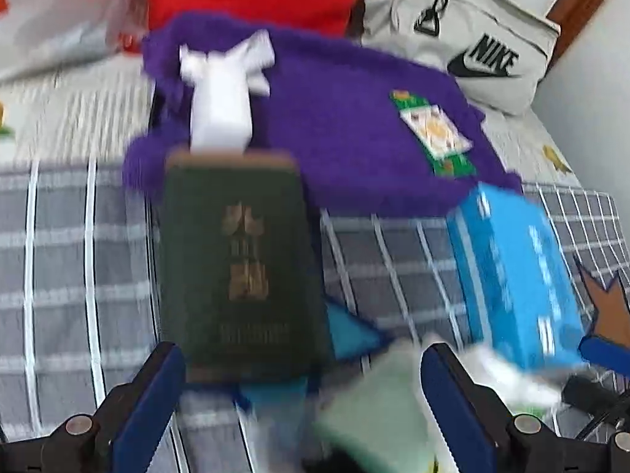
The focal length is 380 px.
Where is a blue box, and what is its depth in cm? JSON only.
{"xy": [513, 277], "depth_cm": 24.0}
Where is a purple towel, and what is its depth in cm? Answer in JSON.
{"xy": [341, 129], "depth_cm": 33.6}
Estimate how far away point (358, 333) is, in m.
0.242
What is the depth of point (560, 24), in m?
0.529
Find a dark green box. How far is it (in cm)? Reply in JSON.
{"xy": [243, 270], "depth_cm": 17.2}
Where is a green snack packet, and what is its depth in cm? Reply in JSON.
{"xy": [433, 132], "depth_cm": 36.6}
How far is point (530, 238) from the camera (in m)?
0.262
